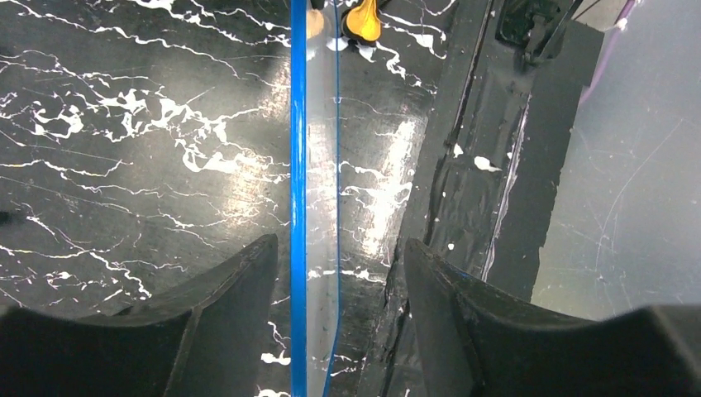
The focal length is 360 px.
> Compared with the point at column 78, row 76, is the point at column 606, row 285 farther from the camera? Return a boolean.
True
> Depth reading at the point at column 135, row 49, in millimetres? Number only.
328
> how far away is the point at column 521, row 371 from the camera in this shot
Use millimetres. Number only.
54
> At what distance from the camera does the point at column 536, row 234 appear, in millimetres? Number only.
365
